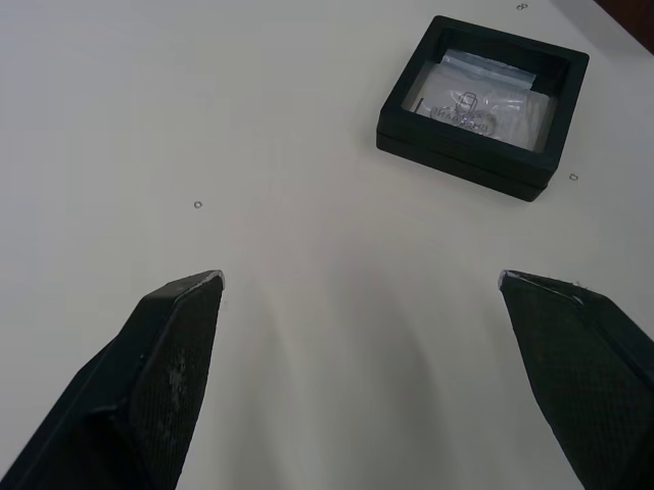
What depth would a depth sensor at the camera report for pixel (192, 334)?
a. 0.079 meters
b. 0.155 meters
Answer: a
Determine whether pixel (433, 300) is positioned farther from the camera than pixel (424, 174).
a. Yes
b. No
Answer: b
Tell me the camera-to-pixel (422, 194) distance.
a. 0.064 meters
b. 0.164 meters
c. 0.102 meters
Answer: b
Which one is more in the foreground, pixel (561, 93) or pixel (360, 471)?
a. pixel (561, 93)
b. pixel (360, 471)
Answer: b
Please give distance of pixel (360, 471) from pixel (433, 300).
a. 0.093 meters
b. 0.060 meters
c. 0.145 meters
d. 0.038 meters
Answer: b
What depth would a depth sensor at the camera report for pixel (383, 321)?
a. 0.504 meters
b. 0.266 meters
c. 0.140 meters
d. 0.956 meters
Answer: c
